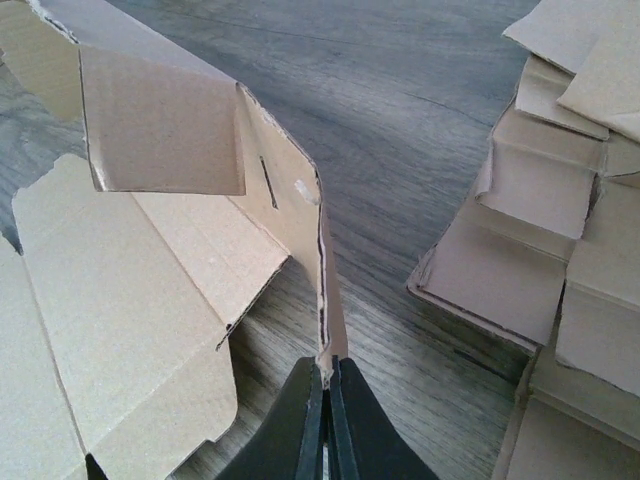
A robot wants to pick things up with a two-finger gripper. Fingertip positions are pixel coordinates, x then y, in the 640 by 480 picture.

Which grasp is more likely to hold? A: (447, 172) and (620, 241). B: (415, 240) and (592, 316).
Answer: A

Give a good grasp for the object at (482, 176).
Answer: [[449, 174], [623, 225]]

